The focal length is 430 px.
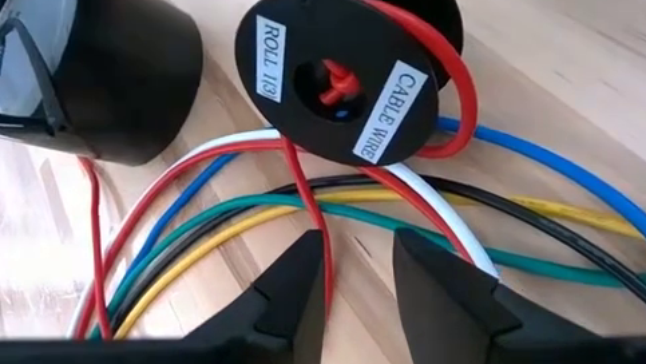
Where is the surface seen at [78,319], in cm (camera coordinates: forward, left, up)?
(26.3, 15.0, -8.4)

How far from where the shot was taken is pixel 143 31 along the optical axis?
216mm

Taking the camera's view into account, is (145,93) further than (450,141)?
Yes

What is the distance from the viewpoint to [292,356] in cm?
6.1

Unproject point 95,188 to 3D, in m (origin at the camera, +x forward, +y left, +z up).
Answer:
(0.284, 0.151, -0.004)

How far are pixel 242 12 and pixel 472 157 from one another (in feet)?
0.509

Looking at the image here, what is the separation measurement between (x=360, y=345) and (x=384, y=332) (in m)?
0.012

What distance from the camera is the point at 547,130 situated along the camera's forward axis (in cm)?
14.2

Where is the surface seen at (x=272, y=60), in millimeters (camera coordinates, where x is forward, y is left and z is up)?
(132, 16, 37)

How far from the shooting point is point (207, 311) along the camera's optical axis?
0.212 m

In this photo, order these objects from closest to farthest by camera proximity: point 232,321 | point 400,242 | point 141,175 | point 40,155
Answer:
point 232,321 → point 400,242 → point 141,175 → point 40,155

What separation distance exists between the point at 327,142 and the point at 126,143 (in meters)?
0.135

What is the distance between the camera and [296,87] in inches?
5.35

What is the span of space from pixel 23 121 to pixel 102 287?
12.4cm

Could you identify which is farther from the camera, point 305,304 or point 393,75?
point 393,75

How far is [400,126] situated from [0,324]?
35.8 centimetres

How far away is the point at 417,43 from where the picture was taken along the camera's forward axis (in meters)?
0.111

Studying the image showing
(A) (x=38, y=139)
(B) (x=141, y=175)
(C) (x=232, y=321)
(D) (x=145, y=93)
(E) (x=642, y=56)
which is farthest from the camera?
(B) (x=141, y=175)

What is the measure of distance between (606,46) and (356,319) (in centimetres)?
12.7

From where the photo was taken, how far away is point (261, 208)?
20.2 centimetres

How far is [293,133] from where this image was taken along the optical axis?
151 mm

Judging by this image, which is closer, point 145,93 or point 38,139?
point 38,139

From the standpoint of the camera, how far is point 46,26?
7.60 inches
